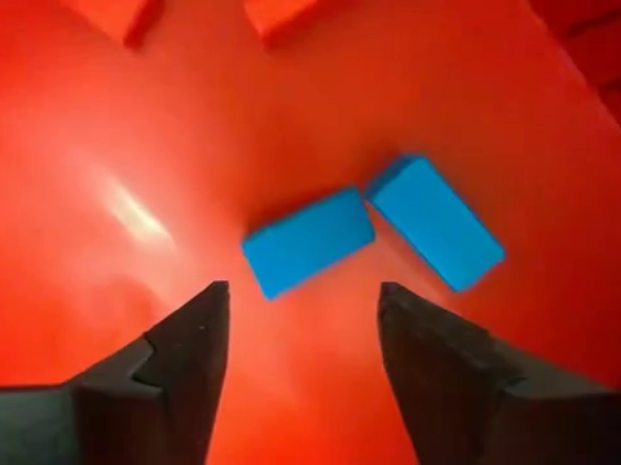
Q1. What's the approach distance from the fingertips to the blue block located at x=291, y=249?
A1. About 0.089 m.

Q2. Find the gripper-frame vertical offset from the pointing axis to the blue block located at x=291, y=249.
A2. Down 0.024 m.

